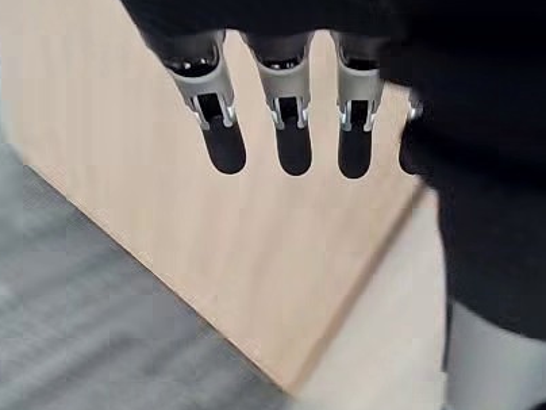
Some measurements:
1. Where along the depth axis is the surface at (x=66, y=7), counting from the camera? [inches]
approximately 29.0 in
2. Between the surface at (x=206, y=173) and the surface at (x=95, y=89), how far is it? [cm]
approximately 26.6 cm
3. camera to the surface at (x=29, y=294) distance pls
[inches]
approximately 34.1 in
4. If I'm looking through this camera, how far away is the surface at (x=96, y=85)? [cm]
approximately 77.4 cm
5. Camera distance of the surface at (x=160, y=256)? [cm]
approximately 89.3 cm
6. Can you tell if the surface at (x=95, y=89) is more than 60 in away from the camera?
no
